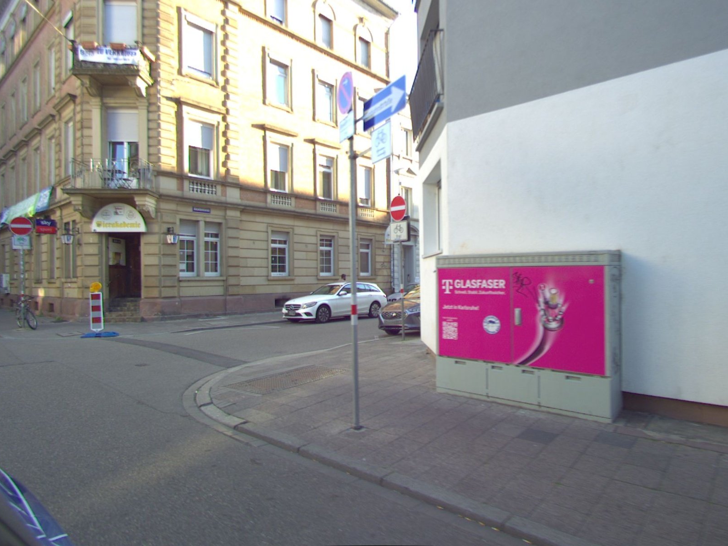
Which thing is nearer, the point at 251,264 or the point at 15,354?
the point at 15,354

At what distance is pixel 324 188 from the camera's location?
23.2m

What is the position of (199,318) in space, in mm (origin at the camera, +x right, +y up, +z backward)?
(-6245, -1702, -17602)

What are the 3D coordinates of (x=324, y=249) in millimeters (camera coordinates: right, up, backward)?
(-1965, 1160, -22934)

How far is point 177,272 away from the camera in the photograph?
1717 centimetres

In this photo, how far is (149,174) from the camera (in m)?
16.5

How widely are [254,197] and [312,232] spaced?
3.50 m

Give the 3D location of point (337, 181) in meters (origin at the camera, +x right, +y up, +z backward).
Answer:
(-1.32, 4.58, -23.41)

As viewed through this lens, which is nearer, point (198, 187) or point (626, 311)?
point (626, 311)

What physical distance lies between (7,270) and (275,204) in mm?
16513

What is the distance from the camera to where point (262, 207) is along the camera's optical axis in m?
20.0

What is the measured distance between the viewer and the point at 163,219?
659 inches

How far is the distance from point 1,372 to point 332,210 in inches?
656

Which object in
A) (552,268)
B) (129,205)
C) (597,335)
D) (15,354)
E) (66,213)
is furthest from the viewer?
(66,213)

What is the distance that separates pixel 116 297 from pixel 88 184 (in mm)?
4149

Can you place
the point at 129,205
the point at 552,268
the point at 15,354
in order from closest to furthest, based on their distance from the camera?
the point at 552,268, the point at 15,354, the point at 129,205

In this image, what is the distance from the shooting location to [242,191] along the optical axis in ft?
63.3

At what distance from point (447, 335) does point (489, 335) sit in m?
1.26

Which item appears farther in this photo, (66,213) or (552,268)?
(66,213)

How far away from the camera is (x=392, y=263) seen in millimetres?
26406

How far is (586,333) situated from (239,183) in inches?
670

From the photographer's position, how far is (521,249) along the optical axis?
17.2 feet

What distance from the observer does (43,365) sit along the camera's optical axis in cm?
835
